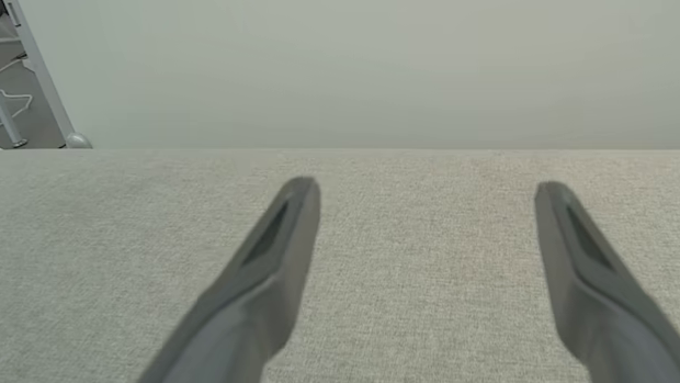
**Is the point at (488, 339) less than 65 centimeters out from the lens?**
Yep.

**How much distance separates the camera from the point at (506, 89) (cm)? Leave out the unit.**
58.1

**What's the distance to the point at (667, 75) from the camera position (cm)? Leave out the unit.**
51.5

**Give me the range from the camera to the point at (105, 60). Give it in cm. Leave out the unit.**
74.3

